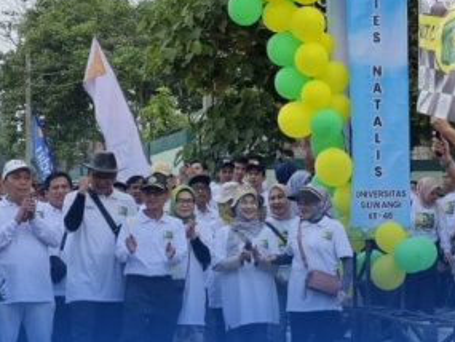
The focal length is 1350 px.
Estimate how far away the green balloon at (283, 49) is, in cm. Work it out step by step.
Endpoints: (284, 31), (284, 67)
Actual size ≈ 27.2 cm
Size in pixels = 67 − 31 = 36 px
Distance = focal length × actual size / size in pixels = 1350 × 27.2 / 36 = 1020.0 cm
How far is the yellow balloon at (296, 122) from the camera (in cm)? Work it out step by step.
Endpoints: (294, 101), (294, 139)
Actual size ≈ 27.8 cm
Size in pixels = 139 − 101 = 38 px
Distance = focal length × actual size / size in pixels = 1350 × 27.8 / 38 = 987.6 cm
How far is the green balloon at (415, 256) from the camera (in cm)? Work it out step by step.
Endpoints: (392, 254), (437, 254)
Actual size ≈ 32.7 cm
Size in pixels = 437 − 392 = 45 px
Distance = focal length × actual size / size in pixels = 1350 × 32.7 / 45 = 981.0 cm
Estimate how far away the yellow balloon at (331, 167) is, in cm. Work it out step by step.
Endpoints: (333, 147), (333, 186)
Actual size ≈ 28.5 cm
Size in pixels = 186 − 147 = 39 px
Distance = focal length × actual size / size in pixels = 1350 × 28.5 / 39 = 986.5 cm
